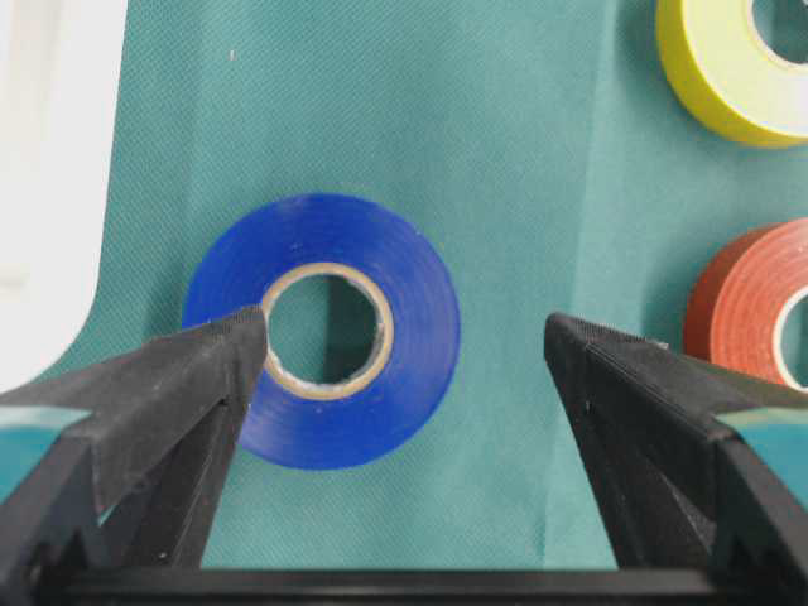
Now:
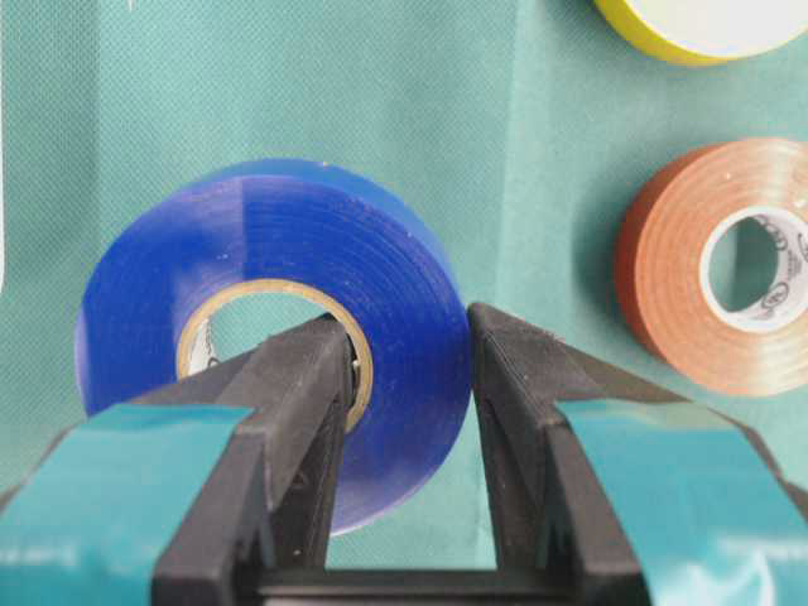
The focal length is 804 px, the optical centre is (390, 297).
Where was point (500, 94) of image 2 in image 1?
[578, 161]
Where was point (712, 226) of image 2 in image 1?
[785, 298]
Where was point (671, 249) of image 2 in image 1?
[745, 317]
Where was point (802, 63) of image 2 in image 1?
out of view
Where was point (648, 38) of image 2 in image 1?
[722, 116]
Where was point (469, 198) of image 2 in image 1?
[543, 259]
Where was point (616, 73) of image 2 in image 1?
[688, 150]
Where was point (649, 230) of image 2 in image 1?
[724, 297]
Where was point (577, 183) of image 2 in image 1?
[649, 252]
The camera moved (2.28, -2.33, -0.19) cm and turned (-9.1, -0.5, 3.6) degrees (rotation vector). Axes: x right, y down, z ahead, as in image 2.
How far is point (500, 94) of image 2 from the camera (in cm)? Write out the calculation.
Match in image 1: (578, 161)
Lens distortion: small
Without the rotation = (578, 161) rotated by (9.1, 0.5, -3.6) degrees = (580, 12)
Parallax in y = 12 - 94 = -82 px
Pixels from centre = 12 - 297 = -285 px
Depth = (focal length * move down - pixels from centre * move ahead) / parallax = (804 * (-2.33) - (-285) * (-0.19)) / (-82) = (-1873.32 - 54.15) / (-82) = -1927.47 / (-82) = 23.5 cm
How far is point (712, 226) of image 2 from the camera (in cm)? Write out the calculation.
Match in image 1: (785, 298)
Lens distortion: small
Without the rotation = (785, 298) rotated by (9.1, 0.5, -3.6) degrees = (795, 143)
Parallax in x = 795 - 712 = 83 px
Pixels from centre = 795 - 390 = 405 px
Depth = (focal length * move right - pixels from centre * move ahead) / parallax = (804 * 2.28 - 405 * (-0.19)) / 83 = (1833.12 - (-76.95)) / 83 = 1910.07 / 83 = 23.0 cm
